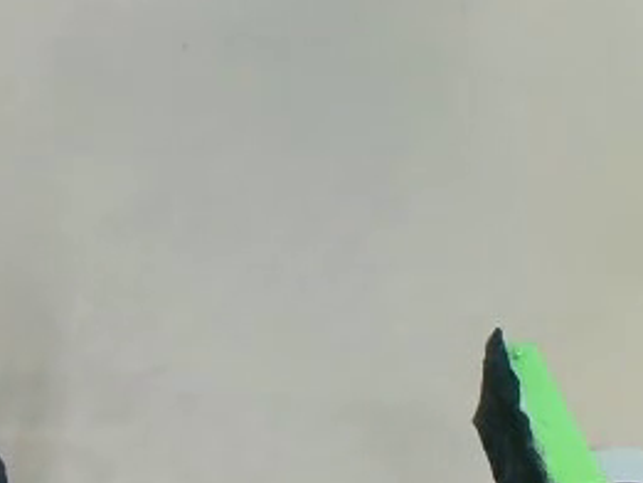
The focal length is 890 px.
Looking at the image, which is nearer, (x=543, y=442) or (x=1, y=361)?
(x=543, y=442)

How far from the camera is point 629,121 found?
320 mm

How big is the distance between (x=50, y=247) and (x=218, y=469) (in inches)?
3.74

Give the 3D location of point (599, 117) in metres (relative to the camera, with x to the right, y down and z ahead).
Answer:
(0.104, -0.045, 0.319)

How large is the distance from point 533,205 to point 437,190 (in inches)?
1.42

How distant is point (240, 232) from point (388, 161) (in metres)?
0.06

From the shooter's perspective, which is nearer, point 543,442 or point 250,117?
point 543,442

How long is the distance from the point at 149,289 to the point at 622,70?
0.19 metres

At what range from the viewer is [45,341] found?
0.29 meters

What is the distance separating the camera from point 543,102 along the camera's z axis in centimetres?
31.6

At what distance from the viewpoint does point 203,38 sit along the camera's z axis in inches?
11.83

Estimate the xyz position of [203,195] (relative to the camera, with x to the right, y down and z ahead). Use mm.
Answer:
(-40, -15, 300)

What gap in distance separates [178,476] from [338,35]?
0.16 metres

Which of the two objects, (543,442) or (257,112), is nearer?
(543,442)

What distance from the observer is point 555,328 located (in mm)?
315

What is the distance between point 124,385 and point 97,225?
2.17 inches

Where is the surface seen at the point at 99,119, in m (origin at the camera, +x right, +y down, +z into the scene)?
(-0.075, -0.041, 0.295)

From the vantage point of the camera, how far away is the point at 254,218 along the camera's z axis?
302mm

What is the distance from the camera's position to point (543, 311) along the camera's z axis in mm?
314

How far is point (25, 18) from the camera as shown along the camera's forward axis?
11.52 inches

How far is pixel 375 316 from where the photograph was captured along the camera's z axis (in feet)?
1.00
